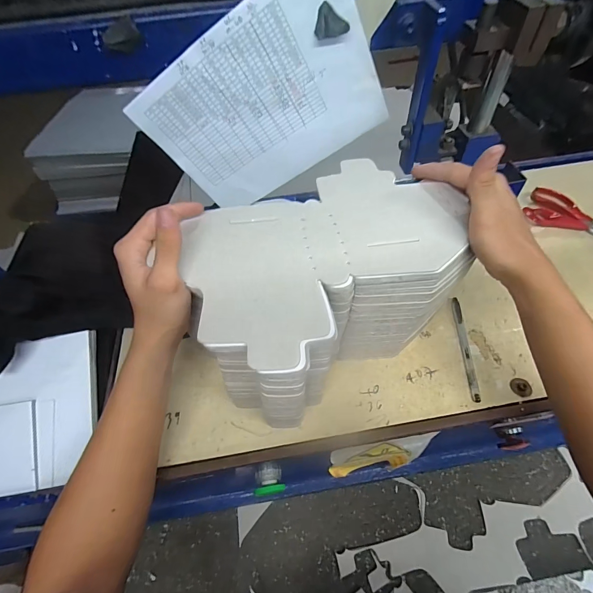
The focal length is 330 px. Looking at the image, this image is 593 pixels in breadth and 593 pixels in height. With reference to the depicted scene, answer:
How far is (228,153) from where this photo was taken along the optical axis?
0.501 meters

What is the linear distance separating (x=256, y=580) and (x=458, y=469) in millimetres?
409

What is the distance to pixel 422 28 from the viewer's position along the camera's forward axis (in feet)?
1.295

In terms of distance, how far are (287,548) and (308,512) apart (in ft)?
0.213

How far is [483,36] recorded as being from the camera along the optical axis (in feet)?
1.220

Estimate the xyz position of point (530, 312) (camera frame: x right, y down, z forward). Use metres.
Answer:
(0.215, 0.016, 0.291)

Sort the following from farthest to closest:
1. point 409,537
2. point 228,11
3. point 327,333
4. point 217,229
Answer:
point 409,537 > point 228,11 > point 217,229 > point 327,333

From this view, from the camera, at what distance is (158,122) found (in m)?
0.445

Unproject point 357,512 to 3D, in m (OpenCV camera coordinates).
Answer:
(0.111, 0.392, 0.559)

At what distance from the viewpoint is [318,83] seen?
45.0 centimetres

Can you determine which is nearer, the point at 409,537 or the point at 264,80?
the point at 264,80

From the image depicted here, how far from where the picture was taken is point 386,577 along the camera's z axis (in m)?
0.502

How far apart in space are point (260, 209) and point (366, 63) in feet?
0.853

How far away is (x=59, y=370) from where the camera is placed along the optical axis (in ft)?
1.265

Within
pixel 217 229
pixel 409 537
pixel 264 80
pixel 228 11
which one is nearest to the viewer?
pixel 217 229

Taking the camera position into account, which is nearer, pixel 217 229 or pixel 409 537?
pixel 217 229

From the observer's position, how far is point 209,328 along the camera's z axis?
0.860ft

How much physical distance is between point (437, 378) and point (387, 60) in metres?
0.622

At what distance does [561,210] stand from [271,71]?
50.2 cm

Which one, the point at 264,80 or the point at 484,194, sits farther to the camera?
the point at 264,80

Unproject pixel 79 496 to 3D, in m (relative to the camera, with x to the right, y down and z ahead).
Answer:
(-0.186, 0.173, 0.275)

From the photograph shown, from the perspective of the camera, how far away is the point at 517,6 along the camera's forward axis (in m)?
0.356

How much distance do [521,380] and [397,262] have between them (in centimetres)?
24.3
